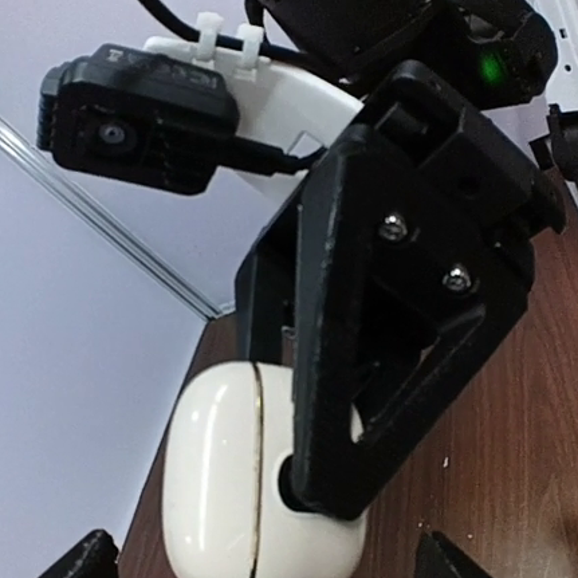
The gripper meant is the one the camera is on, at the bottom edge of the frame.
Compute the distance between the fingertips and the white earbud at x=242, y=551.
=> 1.9 cm.
